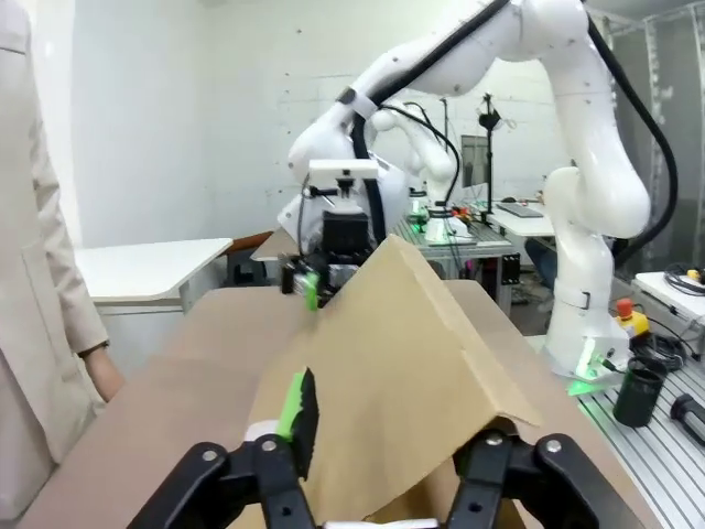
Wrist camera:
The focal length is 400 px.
<question>Depth to the white wall @ x=165, y=111, please. Report lengths in centimeters. Roughly is fine. Spell it out.</question>
<answer>Two hundred twenty-one centimetres.</answer>
<question>From the camera's point of view, which is nearer: the spot at pixel x=255, y=77 or the spot at pixel x=68, y=75?</question>
<answer>The spot at pixel x=68, y=75.</answer>
<question>What is the distance between the camera and the spot at pixel x=635, y=312 (centimeters)? Roughly is fine. Spell it out.</question>
<answer>Seventy-five centimetres.</answer>
<question>Find the distance between the spot at pixel x=147, y=413 and the camera. Report lengths in centimeters. Roughly is fine. Spell it out.</question>
<answer>Forty-three centimetres.</answer>
<question>Which of the spot at pixel x=527, y=106 and the spot at pixel x=258, y=373 is at the front, depth-wise?</question>
<answer>The spot at pixel x=258, y=373.</answer>
<question>Please tell me the depth of the spot at pixel x=366, y=44 as seen from the camera. Report lengths in centimeters. Roughly is fine. Spell it out.</question>
<answer>Two hundred seventy-six centimetres.</answer>
<question>Measure how far the white wall @ x=165, y=111 and the spot at pixel x=635, y=312 are from each other. Report lengths in centimeters. Roughly is fine. Spell it out.</question>
<answer>Two hundred sixty centimetres.</answer>
